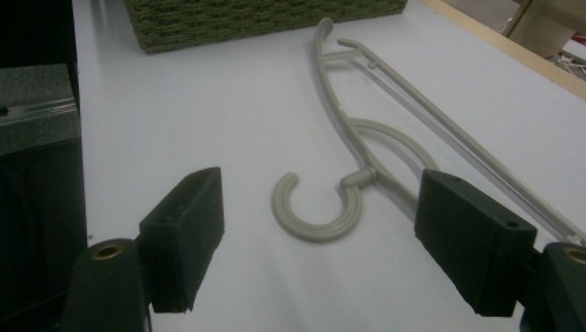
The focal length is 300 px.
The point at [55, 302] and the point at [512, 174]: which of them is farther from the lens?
point at [512, 174]
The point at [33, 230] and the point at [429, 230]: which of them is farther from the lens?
point at [33, 230]
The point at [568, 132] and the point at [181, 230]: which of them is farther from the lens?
point at [568, 132]
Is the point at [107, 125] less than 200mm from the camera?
no
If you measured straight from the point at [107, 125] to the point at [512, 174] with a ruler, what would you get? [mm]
350
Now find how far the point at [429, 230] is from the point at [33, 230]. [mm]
312
